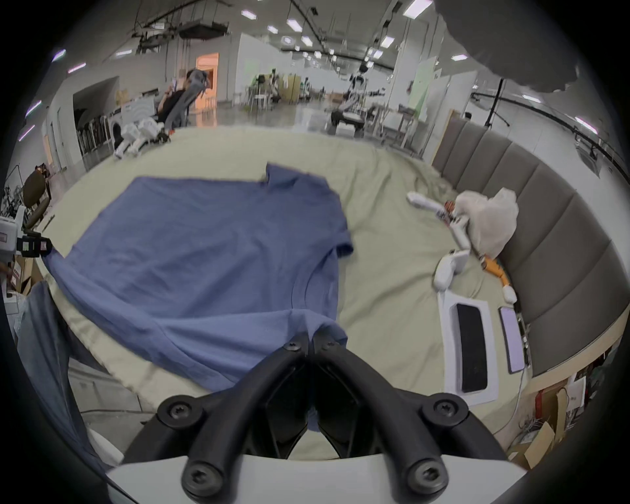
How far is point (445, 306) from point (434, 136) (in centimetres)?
327.9

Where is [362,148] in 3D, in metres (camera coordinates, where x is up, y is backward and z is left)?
(0.493, -0.782, -0.225)

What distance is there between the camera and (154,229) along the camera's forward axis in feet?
0.915

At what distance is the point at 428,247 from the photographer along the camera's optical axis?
1.213 ft

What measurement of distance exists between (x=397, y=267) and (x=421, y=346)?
14.4cm

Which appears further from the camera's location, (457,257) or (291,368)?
(457,257)

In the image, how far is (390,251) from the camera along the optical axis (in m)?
0.340

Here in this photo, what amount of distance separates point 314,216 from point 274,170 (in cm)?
17.4

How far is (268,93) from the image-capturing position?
4.195 metres

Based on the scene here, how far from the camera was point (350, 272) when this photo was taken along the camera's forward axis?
29.1 centimetres

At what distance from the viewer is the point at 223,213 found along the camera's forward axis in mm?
337

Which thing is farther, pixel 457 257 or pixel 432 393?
pixel 457 257

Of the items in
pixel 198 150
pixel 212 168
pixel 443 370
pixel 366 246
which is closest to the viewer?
pixel 443 370

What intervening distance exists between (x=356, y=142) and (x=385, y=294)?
2.892 ft

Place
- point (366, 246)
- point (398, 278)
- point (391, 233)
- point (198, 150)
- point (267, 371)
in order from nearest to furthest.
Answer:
point (267, 371)
point (398, 278)
point (366, 246)
point (391, 233)
point (198, 150)

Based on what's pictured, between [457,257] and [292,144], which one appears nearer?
[457,257]

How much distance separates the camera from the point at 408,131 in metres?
3.002

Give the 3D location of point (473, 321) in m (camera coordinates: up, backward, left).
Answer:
(-0.127, -0.245, -0.291)

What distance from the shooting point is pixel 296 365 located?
2.93 inches

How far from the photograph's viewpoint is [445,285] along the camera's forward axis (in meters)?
0.288

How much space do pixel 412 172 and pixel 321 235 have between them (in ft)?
2.007

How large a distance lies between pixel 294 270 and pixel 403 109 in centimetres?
385.2

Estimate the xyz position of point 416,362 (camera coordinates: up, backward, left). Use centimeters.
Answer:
(-15.0, -20.3, -13.8)
